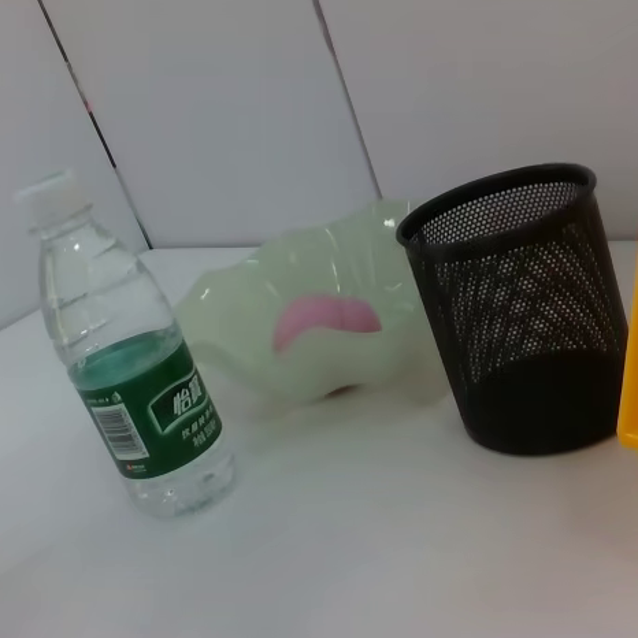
- the bottle camera depth (meters): 0.390
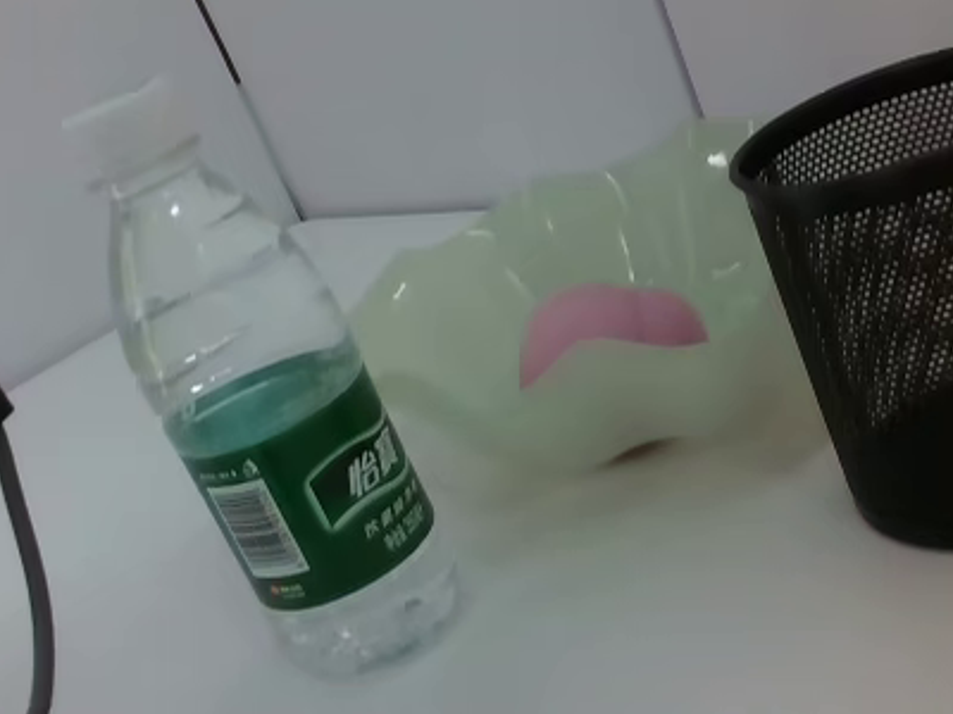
- the bottle camera depth (meters): 0.391
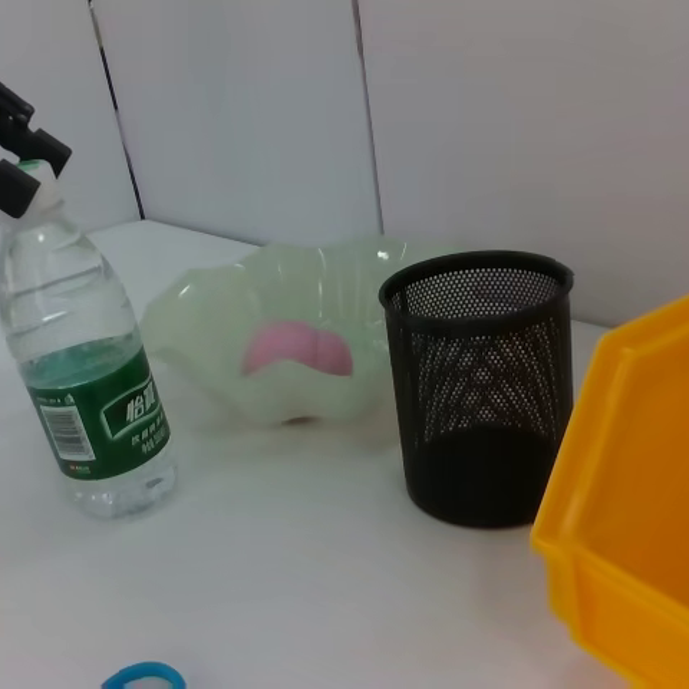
- the bottle camera depth (meters): 0.406
